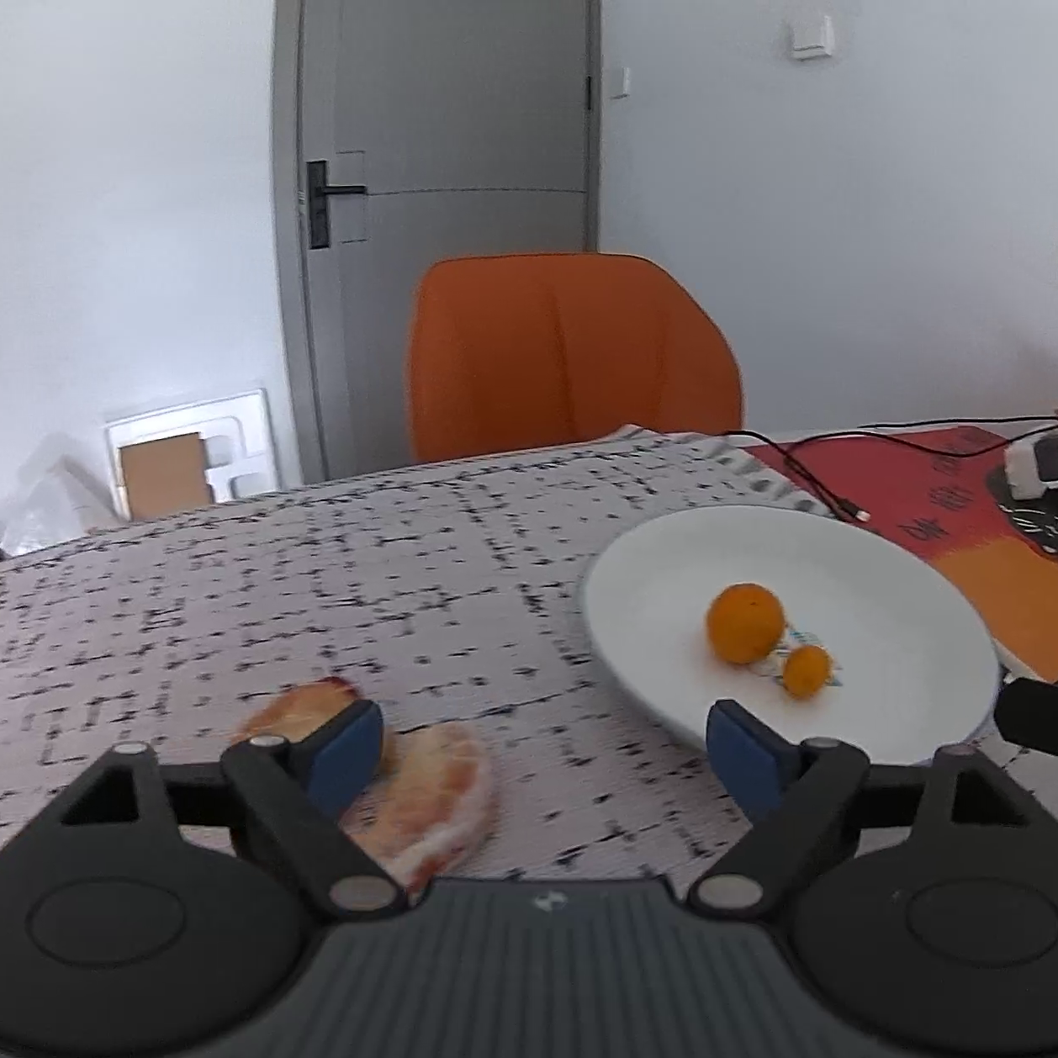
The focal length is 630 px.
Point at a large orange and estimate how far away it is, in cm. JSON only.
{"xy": [743, 621], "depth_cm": 27.9}
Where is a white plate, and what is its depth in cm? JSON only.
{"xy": [912, 647], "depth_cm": 28.4}
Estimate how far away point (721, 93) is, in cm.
100.7
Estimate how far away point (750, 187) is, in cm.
103.6
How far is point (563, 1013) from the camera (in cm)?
4.3
